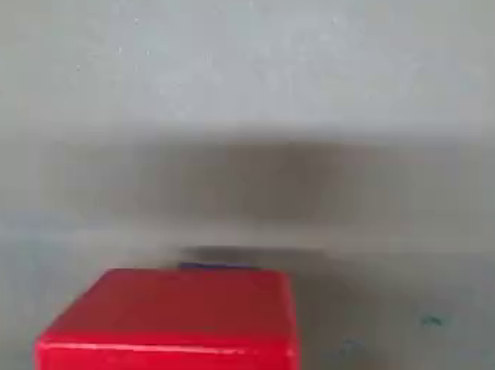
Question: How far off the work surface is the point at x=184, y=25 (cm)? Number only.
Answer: 0

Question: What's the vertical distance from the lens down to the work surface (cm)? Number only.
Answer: 20

